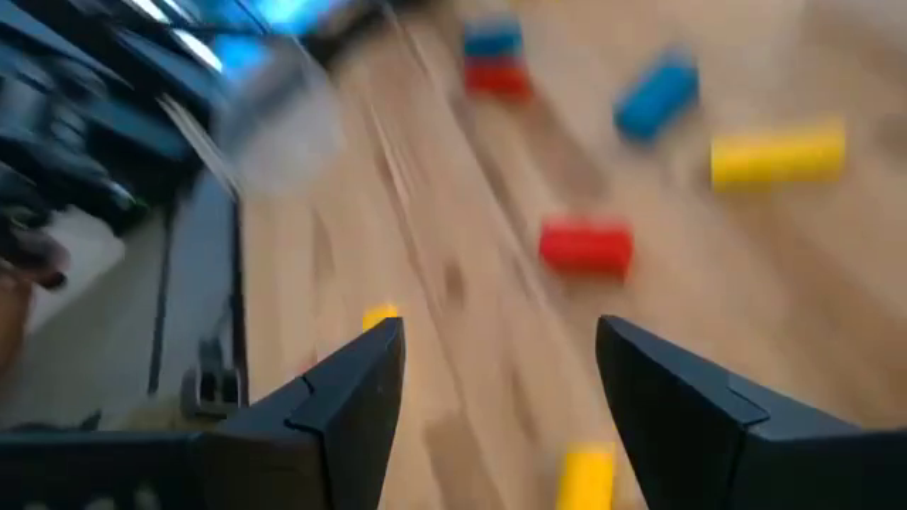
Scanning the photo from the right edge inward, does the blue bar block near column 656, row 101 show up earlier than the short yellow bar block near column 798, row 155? No.
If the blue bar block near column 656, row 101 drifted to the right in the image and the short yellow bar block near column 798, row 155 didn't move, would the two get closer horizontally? Yes.
